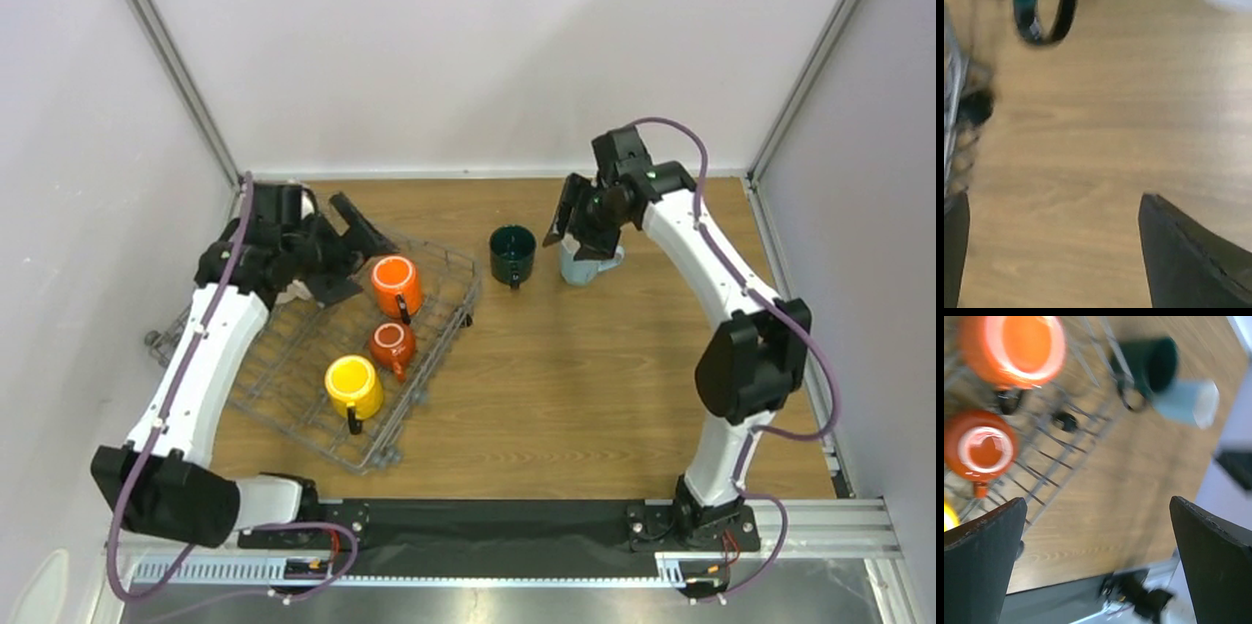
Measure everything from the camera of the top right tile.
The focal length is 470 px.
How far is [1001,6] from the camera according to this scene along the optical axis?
1.058ft

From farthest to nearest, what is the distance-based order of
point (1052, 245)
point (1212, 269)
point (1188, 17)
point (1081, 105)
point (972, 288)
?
point (972, 288) > point (1052, 245) > point (1081, 105) > point (1188, 17) > point (1212, 269)

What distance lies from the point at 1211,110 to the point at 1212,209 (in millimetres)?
68

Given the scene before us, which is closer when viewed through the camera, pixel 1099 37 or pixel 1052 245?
pixel 1099 37

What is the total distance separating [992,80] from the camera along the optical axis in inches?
13.58

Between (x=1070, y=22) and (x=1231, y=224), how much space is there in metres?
0.167

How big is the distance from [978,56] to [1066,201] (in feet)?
0.418

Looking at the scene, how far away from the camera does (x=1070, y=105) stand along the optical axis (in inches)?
12.96

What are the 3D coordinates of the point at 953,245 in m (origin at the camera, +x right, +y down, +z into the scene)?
(-0.038, 0.024, 0.119)

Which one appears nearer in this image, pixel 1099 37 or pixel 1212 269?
pixel 1212 269

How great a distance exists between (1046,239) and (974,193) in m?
0.075

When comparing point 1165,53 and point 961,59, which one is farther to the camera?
point 961,59

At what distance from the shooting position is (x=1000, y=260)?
0.406 m

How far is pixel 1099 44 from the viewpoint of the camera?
30.7 cm

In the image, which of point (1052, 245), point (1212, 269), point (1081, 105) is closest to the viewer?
point (1212, 269)

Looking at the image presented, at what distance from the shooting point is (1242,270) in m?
0.086

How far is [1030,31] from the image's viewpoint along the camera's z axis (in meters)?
0.277

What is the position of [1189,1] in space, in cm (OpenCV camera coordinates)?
(5.2, -8.8, 28.0)

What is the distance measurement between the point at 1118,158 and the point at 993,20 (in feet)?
0.430

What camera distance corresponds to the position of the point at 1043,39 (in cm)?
28.1

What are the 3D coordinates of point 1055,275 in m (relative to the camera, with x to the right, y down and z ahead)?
(-0.037, 0.103, 0.388)

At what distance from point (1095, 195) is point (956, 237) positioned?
0.228m

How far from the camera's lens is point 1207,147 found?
304 millimetres
